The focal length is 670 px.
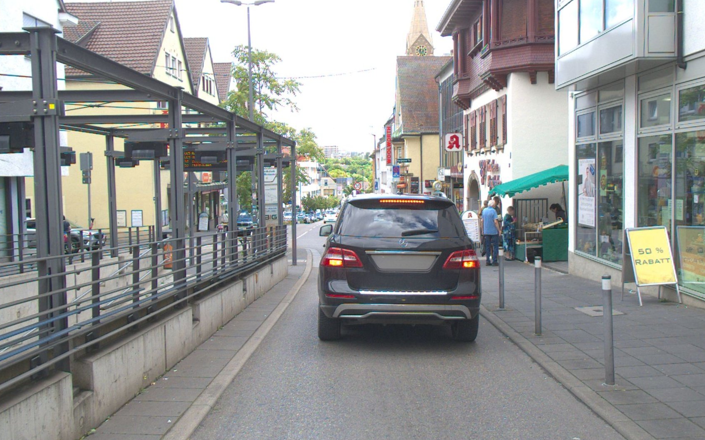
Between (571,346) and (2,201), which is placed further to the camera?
(2,201)

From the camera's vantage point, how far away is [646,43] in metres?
9.94

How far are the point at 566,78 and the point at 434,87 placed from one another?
46625 millimetres

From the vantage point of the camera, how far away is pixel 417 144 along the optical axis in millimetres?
56735

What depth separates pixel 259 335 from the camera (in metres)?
8.39

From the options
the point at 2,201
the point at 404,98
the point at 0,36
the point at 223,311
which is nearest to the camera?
the point at 0,36

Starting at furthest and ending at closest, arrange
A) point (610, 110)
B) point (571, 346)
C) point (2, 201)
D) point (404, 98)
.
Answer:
1. point (404, 98)
2. point (2, 201)
3. point (610, 110)
4. point (571, 346)

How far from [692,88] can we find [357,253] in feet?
19.3

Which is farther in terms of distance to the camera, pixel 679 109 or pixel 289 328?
pixel 679 109

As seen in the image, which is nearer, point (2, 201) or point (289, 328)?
point (289, 328)

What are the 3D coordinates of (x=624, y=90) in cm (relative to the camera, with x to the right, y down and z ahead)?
(499, -226, 1220)

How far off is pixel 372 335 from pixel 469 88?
2133cm

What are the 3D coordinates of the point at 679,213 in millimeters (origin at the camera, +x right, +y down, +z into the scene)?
(5028, -96, 10226)

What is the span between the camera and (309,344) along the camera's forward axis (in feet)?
26.0

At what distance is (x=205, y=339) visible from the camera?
7749 mm

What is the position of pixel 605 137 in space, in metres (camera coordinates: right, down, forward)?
(4.98, -1.54, 13.12)

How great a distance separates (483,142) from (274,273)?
46.8 ft

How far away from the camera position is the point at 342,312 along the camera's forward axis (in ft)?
24.5

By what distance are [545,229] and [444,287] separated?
474 inches

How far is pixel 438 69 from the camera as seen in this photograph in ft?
197

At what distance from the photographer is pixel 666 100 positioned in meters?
10.7

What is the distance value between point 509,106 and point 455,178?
2781 cm

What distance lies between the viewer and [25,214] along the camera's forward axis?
26.5 meters
